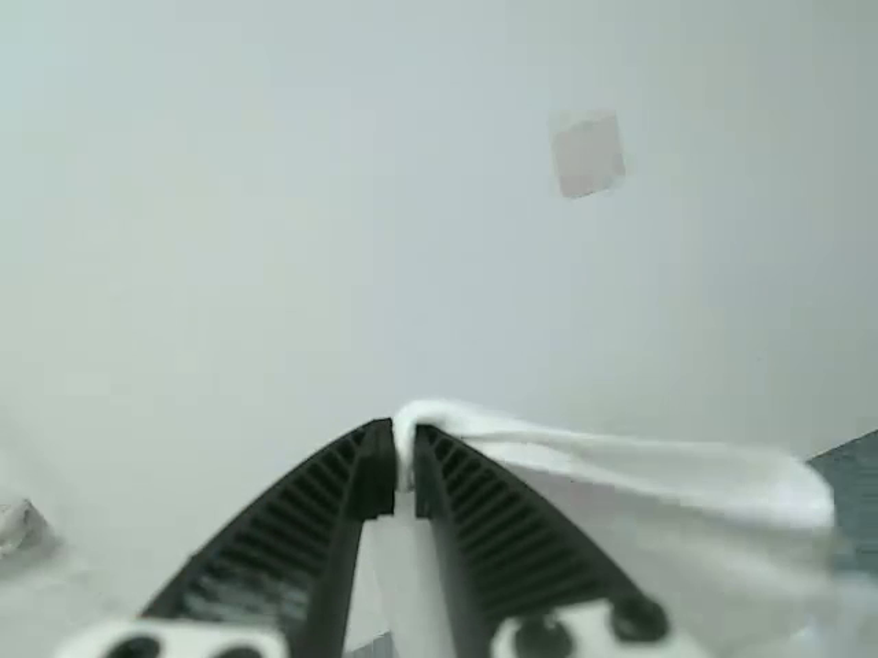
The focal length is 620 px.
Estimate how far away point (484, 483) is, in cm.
11.1
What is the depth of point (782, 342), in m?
0.575
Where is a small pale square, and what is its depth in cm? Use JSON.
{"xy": [589, 154], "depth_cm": 50.6}
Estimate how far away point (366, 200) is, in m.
0.484
